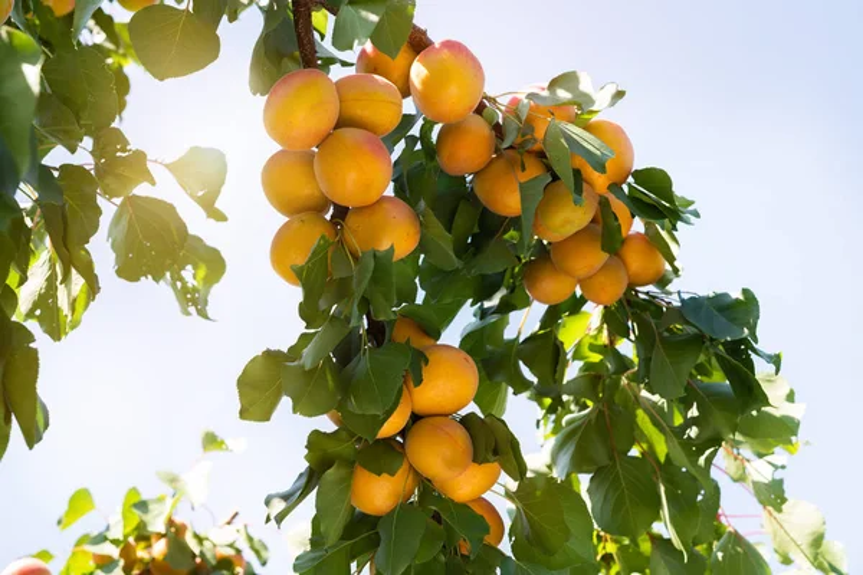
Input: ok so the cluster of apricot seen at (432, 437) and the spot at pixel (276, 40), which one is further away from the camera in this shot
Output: The spot at pixel (276, 40).
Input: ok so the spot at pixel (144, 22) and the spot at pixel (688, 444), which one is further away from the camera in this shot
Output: The spot at pixel (688, 444).
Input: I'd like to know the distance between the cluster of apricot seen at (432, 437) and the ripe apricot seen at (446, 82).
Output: That's roughly 218 mm.
